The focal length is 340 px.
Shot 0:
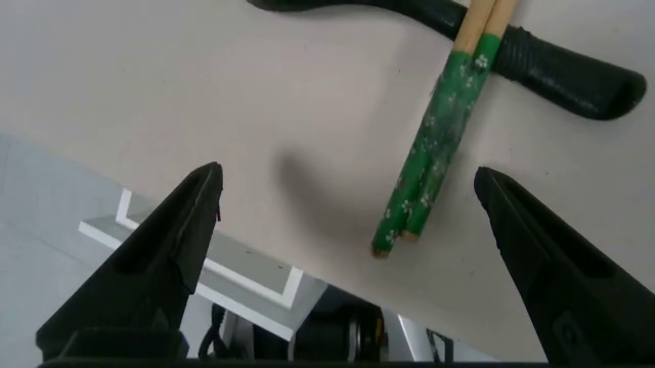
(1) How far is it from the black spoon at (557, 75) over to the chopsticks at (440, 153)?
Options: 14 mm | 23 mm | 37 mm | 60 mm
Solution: 60 mm
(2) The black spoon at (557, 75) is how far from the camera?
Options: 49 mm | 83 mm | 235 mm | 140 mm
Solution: 140 mm
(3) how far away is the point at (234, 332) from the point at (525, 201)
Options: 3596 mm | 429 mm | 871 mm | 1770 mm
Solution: 871 mm
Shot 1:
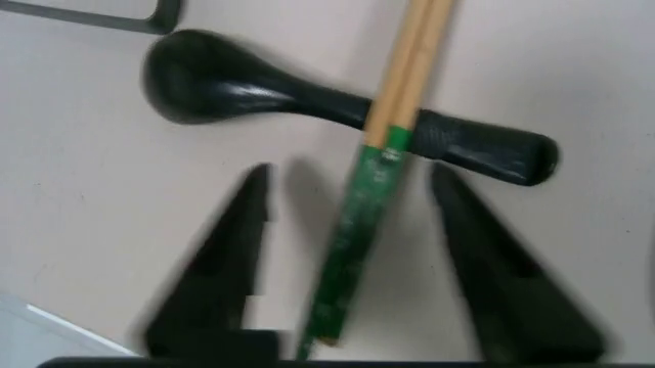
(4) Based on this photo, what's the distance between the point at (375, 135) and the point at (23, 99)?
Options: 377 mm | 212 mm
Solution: 212 mm
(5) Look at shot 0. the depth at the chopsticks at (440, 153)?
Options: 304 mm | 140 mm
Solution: 140 mm
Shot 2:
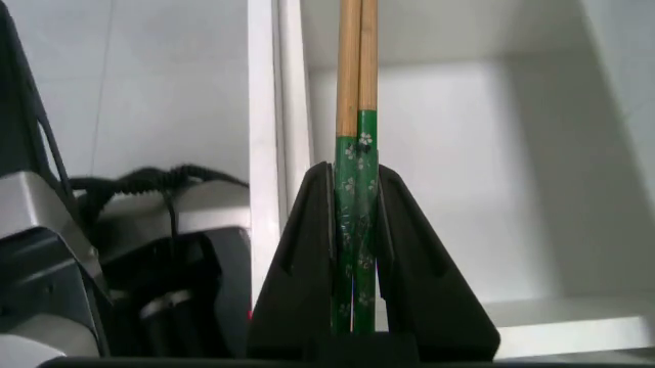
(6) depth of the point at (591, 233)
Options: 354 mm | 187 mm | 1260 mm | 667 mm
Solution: 354 mm
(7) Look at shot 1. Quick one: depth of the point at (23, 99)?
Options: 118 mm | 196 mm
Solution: 196 mm
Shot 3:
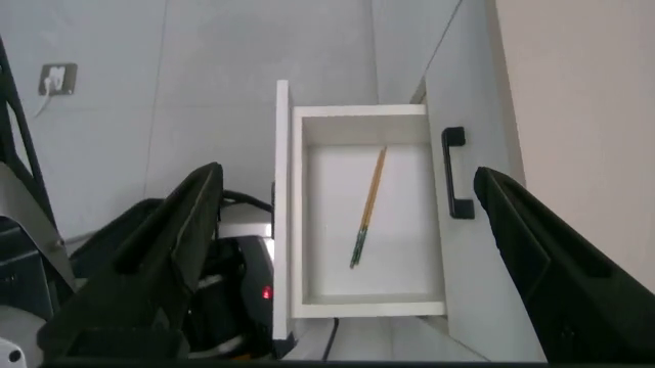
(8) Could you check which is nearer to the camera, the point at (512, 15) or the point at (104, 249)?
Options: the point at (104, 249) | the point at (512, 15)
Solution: the point at (512, 15)
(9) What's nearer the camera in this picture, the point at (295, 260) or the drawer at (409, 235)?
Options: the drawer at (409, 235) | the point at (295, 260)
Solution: the point at (295, 260)
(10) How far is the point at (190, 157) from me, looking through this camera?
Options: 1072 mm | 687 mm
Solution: 1072 mm
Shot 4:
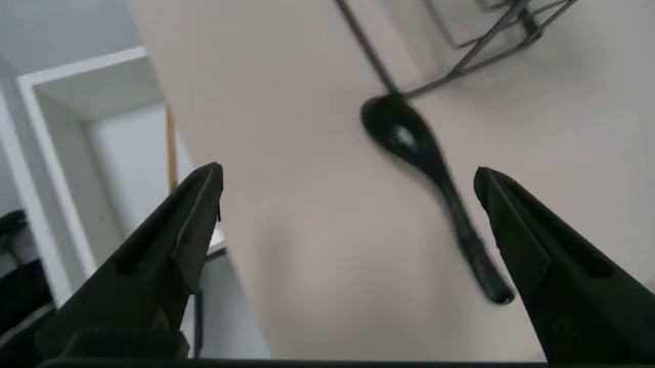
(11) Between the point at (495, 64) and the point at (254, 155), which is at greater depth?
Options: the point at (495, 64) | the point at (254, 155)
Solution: the point at (495, 64)
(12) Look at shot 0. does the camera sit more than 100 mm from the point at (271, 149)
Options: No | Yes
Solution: Yes
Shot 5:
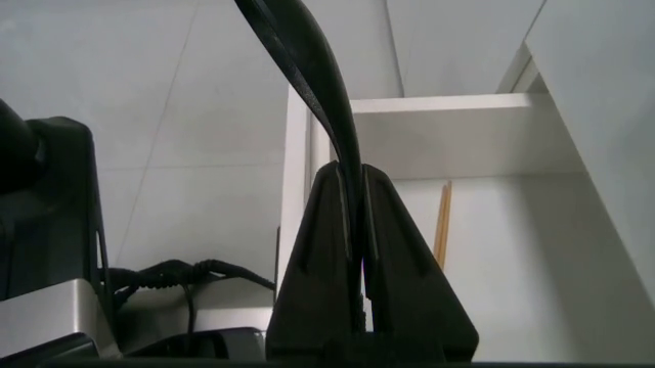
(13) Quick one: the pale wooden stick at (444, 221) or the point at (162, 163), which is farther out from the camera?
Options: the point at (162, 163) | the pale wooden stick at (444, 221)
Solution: the point at (162, 163)
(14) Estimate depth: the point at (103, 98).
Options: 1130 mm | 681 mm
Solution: 1130 mm
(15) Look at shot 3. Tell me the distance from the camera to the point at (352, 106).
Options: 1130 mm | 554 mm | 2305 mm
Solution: 554 mm
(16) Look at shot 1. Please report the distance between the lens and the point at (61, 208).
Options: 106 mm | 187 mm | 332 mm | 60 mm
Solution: 187 mm
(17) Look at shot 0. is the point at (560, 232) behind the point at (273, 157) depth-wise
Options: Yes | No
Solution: No
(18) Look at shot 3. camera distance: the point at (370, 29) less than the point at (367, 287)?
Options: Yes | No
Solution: No
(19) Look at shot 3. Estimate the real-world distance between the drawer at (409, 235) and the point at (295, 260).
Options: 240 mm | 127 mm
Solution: 240 mm
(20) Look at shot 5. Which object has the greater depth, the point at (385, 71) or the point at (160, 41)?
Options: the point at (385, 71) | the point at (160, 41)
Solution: the point at (160, 41)
